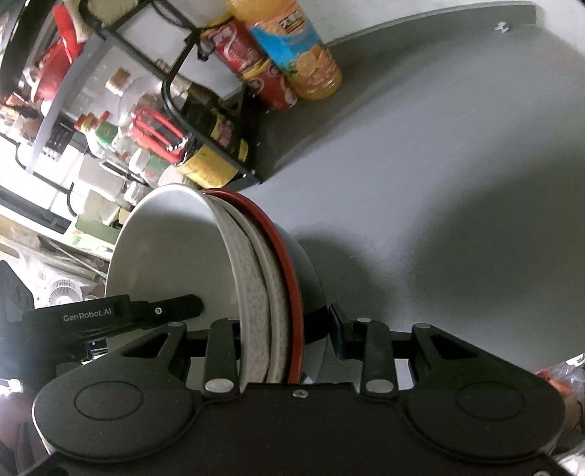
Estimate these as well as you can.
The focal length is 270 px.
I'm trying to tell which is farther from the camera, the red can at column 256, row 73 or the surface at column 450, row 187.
I think the red can at column 256, row 73.
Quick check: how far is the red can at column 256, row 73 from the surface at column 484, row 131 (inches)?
Best guess: 12.8 in.
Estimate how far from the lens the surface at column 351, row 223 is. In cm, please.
Depth: 29.4 cm.
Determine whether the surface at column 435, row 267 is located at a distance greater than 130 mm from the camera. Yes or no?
Yes
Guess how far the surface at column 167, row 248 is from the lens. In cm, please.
It's roughly 17.4 cm from the lens.
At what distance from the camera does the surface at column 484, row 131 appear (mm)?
Somewhere near 243 mm.
